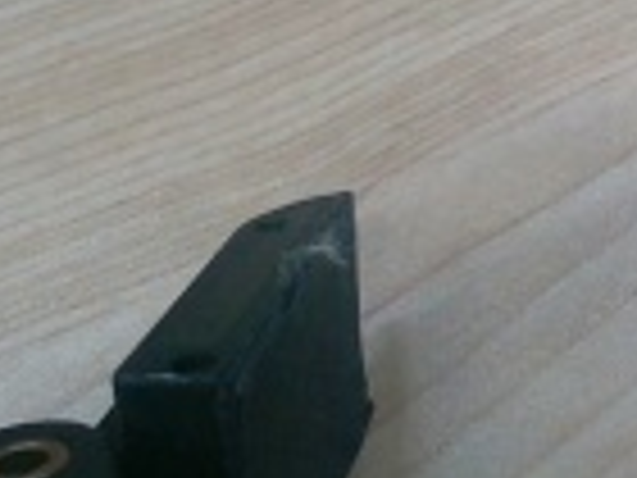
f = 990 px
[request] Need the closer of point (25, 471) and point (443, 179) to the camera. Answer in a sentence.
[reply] Point (25, 471) is the nearer one.
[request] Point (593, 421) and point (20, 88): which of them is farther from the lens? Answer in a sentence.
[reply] I think point (20, 88).
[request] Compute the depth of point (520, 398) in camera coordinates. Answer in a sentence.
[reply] The depth is 0.104 metres.
